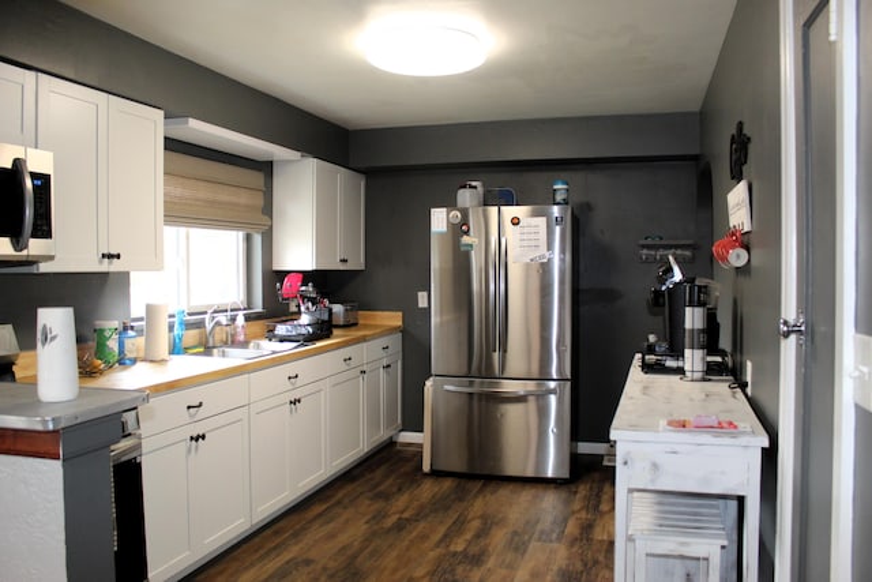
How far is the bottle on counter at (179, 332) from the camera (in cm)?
359.6
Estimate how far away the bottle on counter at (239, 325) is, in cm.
410.2
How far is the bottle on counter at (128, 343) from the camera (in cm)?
323.8
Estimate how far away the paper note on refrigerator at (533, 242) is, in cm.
428.9
